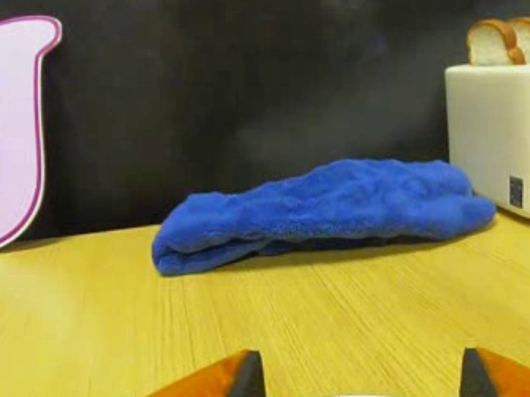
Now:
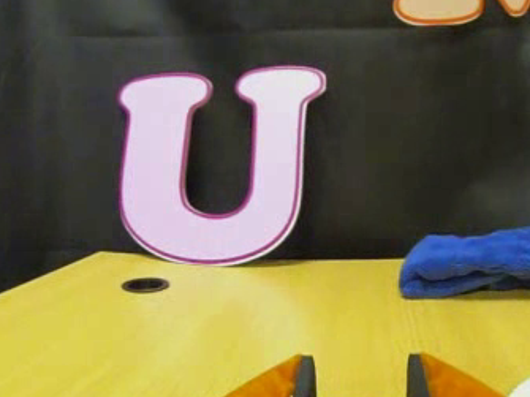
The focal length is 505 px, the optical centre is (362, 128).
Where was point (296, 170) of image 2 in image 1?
[37, 135]
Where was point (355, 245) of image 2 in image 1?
[123, 215]
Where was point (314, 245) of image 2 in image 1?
[77, 220]
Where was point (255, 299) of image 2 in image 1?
[13, 291]
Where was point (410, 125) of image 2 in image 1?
[157, 72]
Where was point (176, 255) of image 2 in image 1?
out of view
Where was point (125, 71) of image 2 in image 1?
out of view
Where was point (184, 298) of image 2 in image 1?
out of view
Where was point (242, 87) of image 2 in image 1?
out of view
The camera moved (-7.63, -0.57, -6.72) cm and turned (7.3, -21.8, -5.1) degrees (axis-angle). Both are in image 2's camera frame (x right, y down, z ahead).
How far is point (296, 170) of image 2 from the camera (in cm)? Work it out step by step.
Same point in image 1: (37, 135)
Lens distortion: too large to triangulate
Depth ~ 66.3 cm
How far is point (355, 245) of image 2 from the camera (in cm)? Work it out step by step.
Same point in image 1: (123, 215)
Lens distortion: too large to triangulate
Depth ~ 67.8 cm
